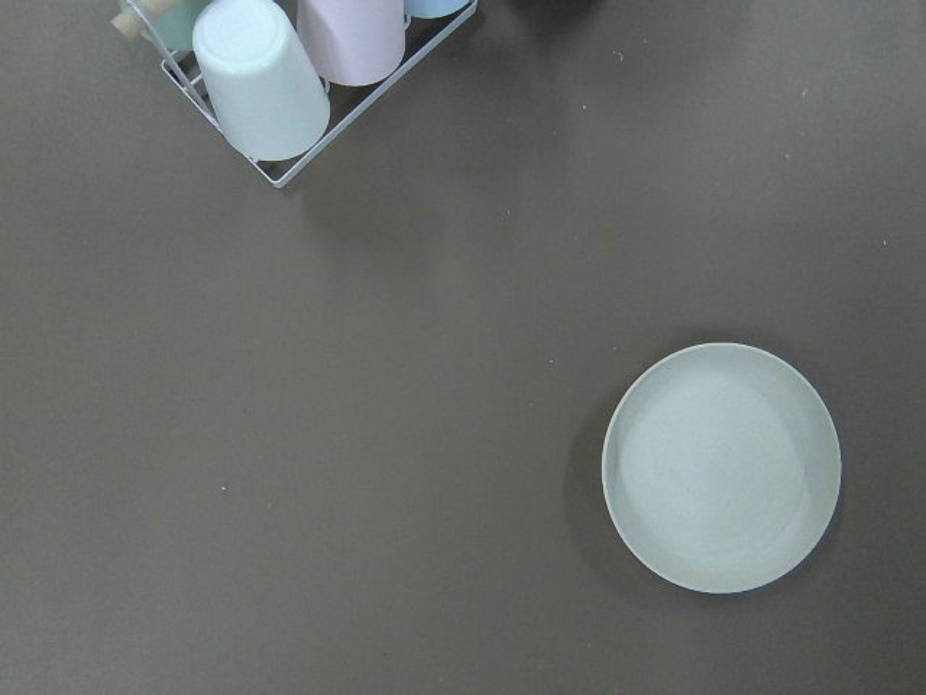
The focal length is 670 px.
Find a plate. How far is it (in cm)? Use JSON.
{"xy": [722, 466], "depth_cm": 55.9}
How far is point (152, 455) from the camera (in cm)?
51.9
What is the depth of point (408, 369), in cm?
54.0
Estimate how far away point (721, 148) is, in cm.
57.1
